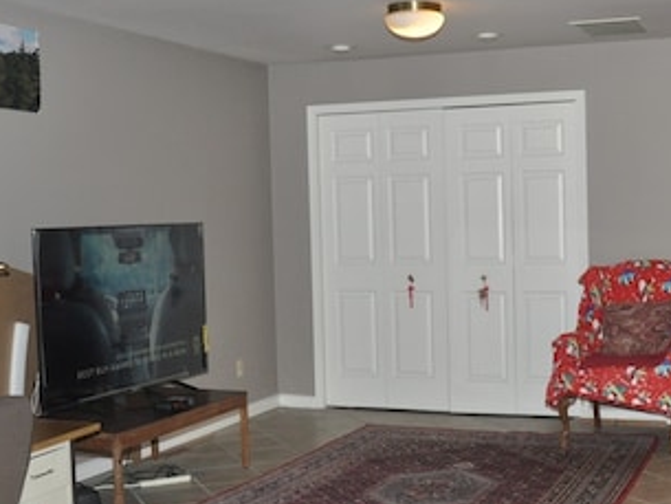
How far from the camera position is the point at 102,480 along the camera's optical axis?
18.0 feet

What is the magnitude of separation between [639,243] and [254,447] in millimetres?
2594

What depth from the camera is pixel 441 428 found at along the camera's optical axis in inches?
258

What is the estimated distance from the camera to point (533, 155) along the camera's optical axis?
675cm

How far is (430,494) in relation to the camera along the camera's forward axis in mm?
4972

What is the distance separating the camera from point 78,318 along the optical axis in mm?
4797

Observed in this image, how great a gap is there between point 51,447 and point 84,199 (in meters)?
2.01

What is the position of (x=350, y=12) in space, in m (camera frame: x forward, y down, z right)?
(5.37, -1.18, 0.08)

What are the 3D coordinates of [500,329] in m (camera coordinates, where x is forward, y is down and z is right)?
(6.89, 0.49, 1.05)

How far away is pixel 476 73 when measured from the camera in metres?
6.82

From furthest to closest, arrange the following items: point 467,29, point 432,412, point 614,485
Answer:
1. point 432,412
2. point 467,29
3. point 614,485

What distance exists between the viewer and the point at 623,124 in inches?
256

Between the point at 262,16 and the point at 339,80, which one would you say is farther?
the point at 339,80

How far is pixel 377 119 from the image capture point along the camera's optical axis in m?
7.15

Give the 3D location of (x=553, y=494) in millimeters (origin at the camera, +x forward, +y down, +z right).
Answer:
(4890, 1100, 990)

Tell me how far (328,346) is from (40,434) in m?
3.63

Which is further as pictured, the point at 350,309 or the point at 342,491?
the point at 350,309

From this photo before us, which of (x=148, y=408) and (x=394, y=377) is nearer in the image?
(x=148, y=408)

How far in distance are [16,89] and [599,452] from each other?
11.3 feet

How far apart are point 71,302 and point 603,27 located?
320 cm

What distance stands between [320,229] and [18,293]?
2937 mm

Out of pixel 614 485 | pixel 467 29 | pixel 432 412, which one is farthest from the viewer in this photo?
pixel 432 412

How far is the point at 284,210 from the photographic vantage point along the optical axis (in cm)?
739
